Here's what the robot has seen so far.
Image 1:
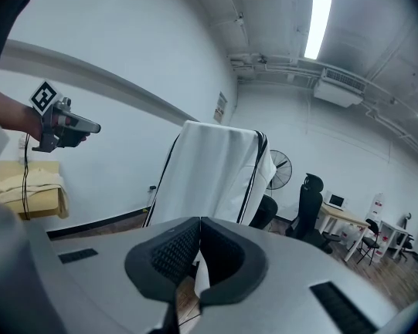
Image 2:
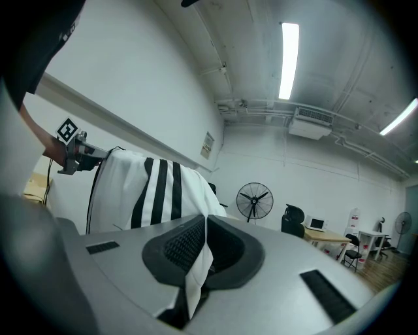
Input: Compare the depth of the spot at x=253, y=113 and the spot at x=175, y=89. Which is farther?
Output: The spot at x=253, y=113.
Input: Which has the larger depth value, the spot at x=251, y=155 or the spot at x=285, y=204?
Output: The spot at x=251, y=155.
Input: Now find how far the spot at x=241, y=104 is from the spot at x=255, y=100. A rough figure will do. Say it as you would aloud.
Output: Thirty-three centimetres.
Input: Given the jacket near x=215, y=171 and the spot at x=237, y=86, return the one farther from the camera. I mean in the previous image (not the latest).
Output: The spot at x=237, y=86.
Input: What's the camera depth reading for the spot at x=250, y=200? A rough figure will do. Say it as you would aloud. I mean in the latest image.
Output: Two hundred one centimetres.
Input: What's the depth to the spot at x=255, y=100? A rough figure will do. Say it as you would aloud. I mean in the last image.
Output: One hundred seventy-five centimetres.
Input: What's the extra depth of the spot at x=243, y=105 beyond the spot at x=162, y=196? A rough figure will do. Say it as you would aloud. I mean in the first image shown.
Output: Two hundred twenty-eight centimetres.
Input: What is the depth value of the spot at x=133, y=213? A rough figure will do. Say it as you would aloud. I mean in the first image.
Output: One hundred thirty centimetres.
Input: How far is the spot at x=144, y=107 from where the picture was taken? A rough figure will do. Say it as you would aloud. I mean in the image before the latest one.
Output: One hundred five centimetres.
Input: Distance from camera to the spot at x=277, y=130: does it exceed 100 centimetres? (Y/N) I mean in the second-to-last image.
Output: Y.
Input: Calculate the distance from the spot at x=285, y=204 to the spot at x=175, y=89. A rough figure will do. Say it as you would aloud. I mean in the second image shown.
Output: Three hundred ten centimetres.
